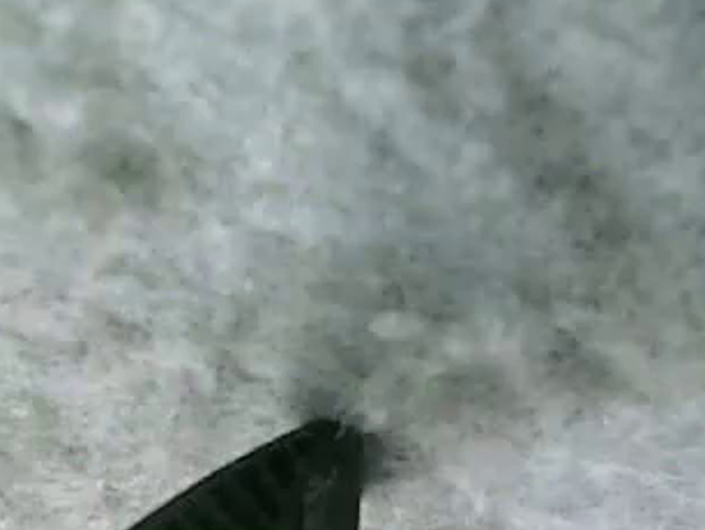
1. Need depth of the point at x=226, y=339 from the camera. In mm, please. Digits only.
98
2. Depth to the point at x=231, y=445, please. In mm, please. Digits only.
111
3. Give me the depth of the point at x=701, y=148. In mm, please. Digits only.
74
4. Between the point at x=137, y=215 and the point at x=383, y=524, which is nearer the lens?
point at x=137, y=215
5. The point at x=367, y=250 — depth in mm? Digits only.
87
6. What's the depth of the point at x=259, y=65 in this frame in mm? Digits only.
75
